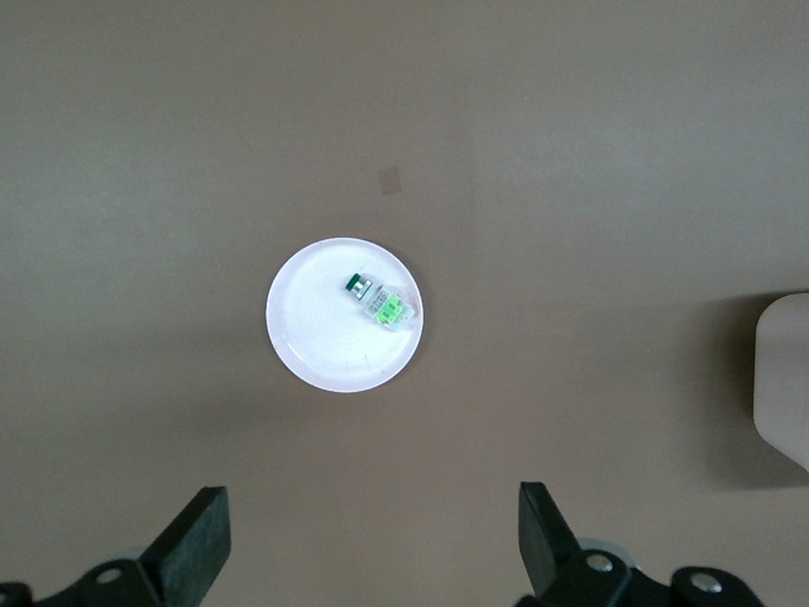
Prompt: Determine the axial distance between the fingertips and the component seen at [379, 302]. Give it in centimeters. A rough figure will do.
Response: About 40 centimeters.

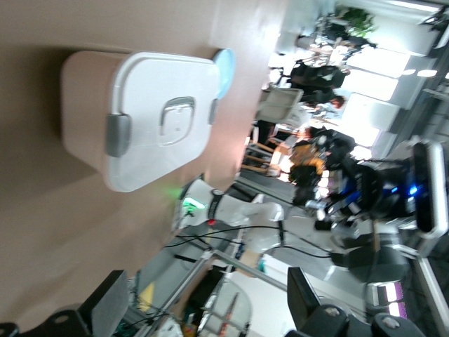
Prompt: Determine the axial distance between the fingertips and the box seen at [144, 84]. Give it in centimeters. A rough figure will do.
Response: About 26 centimeters.

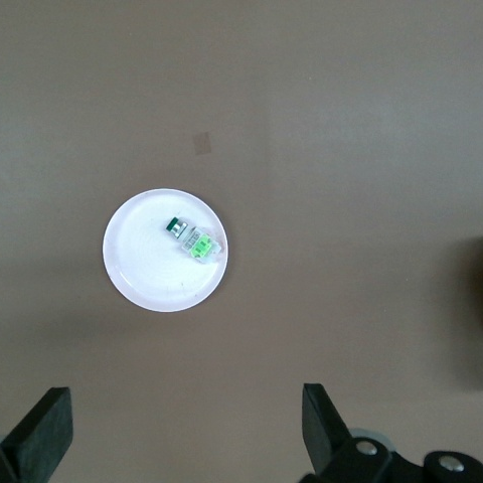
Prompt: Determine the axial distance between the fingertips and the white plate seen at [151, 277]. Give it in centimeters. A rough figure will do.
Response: About 42 centimeters.

